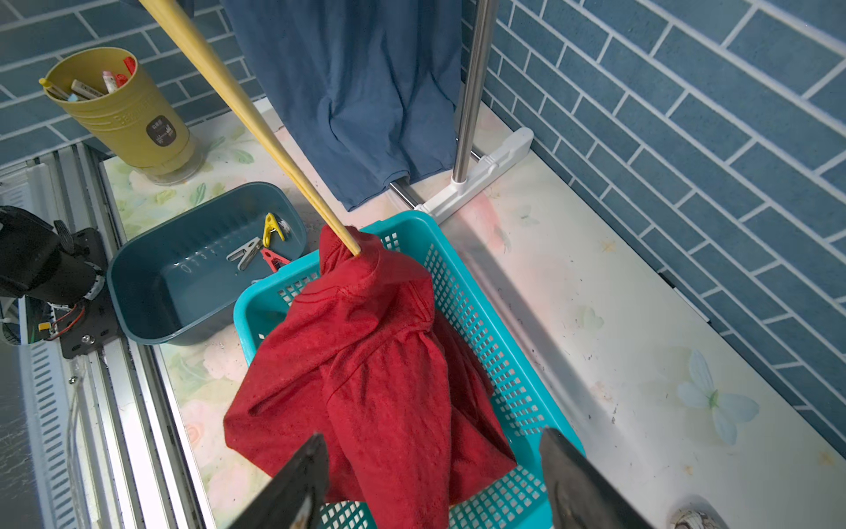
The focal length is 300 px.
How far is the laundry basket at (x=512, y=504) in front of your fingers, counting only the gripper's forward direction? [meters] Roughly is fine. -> roughly 0.11 m
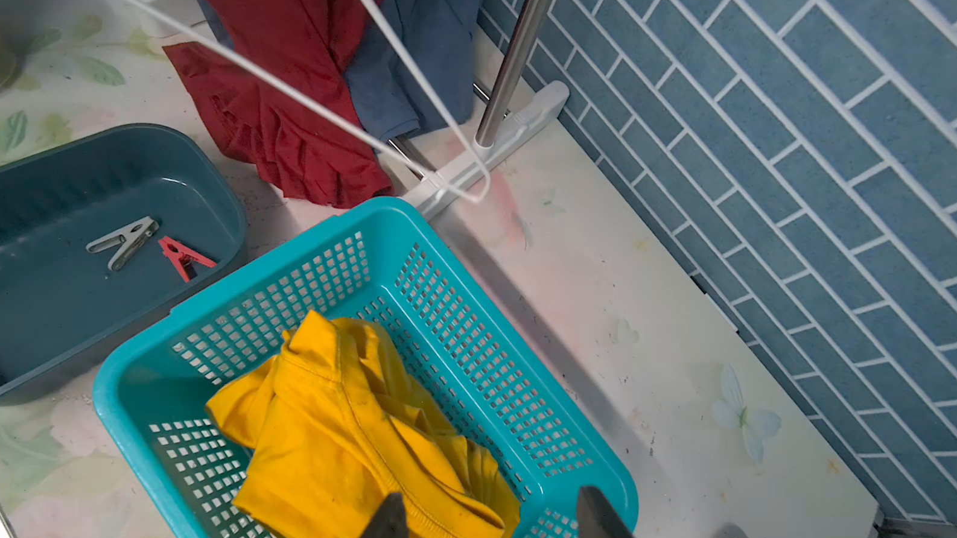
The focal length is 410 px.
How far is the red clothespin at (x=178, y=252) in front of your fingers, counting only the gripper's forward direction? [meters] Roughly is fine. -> roughly 0.30 m
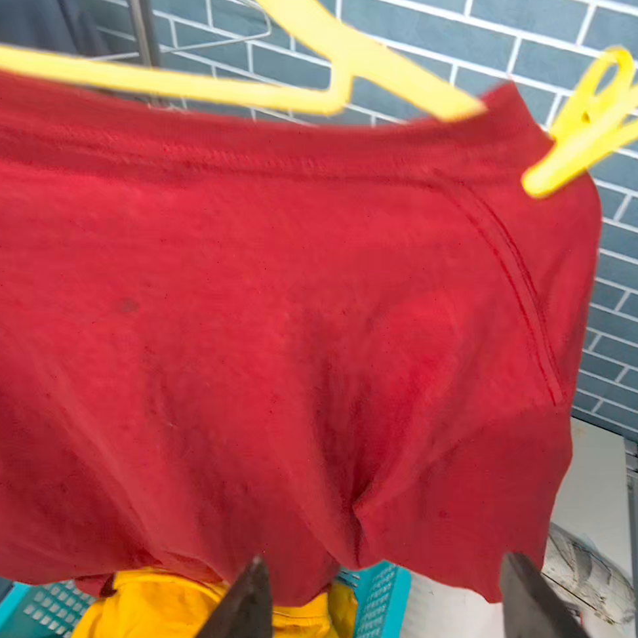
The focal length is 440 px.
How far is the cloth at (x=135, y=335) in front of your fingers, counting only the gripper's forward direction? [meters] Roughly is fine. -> roughly 0.12 m
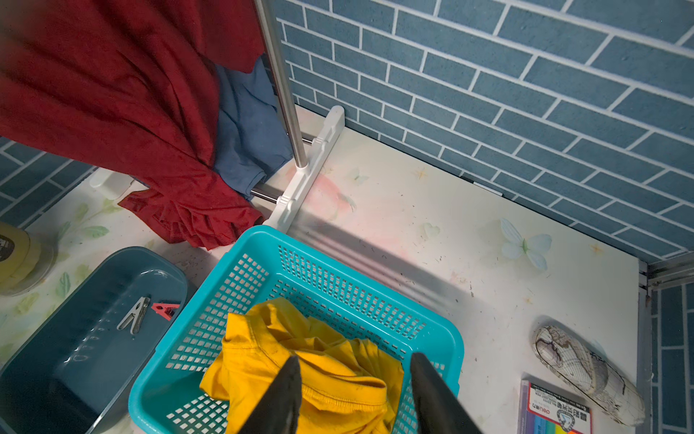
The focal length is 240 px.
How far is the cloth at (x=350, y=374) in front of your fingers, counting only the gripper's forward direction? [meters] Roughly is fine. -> roughly 0.14 m
